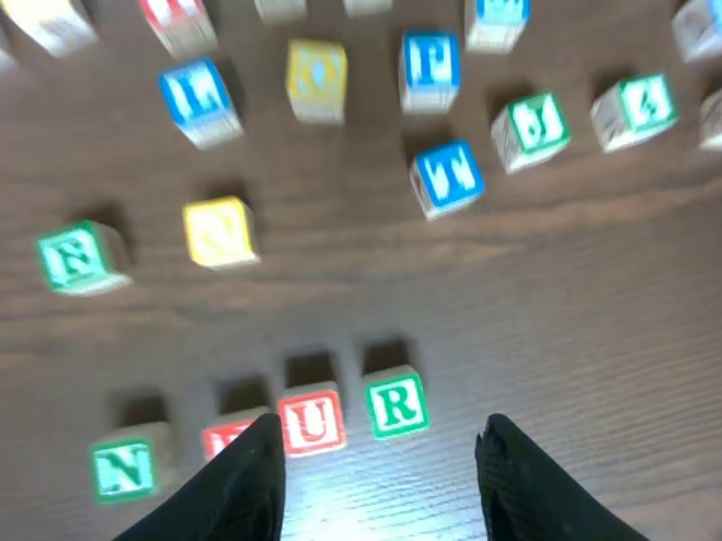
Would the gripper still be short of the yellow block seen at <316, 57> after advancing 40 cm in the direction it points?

No.

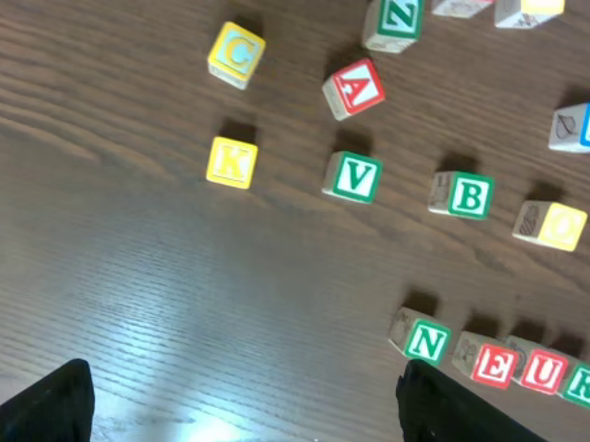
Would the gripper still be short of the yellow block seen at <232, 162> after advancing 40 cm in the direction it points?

No.

